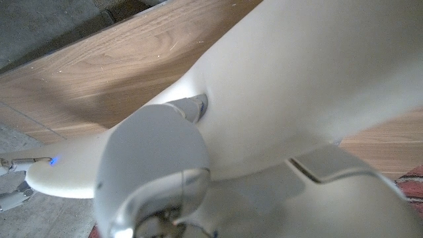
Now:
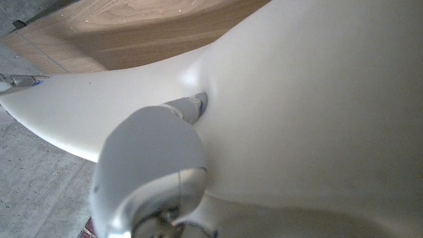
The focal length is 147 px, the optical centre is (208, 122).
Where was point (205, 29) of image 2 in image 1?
[185, 70]
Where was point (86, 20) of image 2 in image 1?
[60, 70]
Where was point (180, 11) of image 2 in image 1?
[159, 57]
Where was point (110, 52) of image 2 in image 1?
[86, 99]
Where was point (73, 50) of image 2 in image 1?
[43, 100]
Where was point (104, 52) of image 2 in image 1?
[80, 99]
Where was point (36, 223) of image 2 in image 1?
out of view
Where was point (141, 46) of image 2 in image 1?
[120, 90]
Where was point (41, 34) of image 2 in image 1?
[6, 87]
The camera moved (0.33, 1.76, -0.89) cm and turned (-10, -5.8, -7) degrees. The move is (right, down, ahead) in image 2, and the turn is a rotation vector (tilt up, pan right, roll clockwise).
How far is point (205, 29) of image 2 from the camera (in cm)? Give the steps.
In image 1: (185, 70)
Lens distortion: small, but non-square pixels can throw off triangulation
Depth by eye ≈ 28.9 cm
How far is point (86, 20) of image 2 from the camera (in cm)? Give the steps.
In image 1: (60, 70)
Lens distortion: small, but non-square pixels can throw off triangulation
Depth by eye ≈ 37.1 cm
